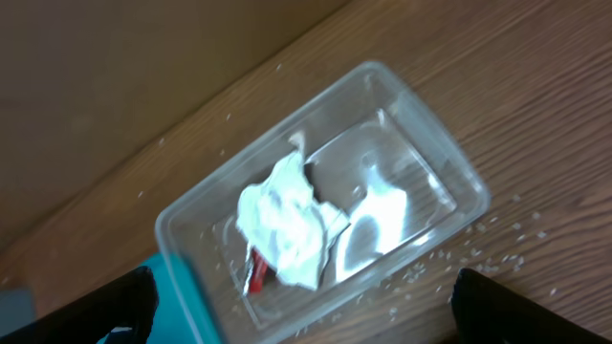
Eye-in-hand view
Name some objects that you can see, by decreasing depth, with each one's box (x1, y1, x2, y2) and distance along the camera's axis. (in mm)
- teal object: [142, 254, 222, 344], 439 mm
- clear plastic container: [156, 62, 490, 343], 399 mm
- crumpled white tissue: [237, 151, 349, 290], 380 mm

